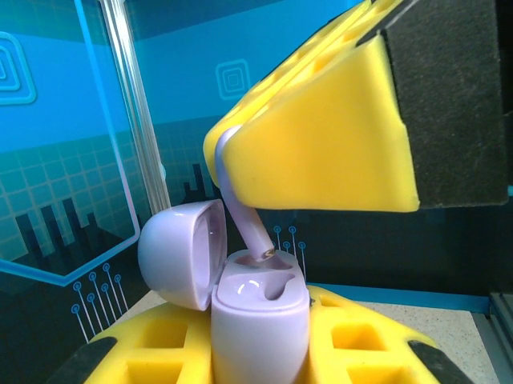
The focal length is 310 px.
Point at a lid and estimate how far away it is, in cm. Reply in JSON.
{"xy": [182, 240], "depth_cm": 5.8}
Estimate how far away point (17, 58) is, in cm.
52.8
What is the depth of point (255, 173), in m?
0.07
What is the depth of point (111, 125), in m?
0.70
